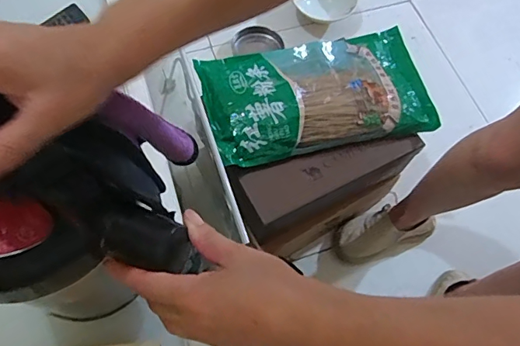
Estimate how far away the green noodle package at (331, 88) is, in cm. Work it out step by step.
Endpoints: (207, 117), (419, 74)
Actual span ≈ 36.6 cm
Apparent span = √((419 - 207)² + (117 - 74)²) = 216 px
Focal length ≈ 460 px
Distance from the camera = focal length · actual span / apparent span = 460 · 36.6 / 216 = 77.9 cm
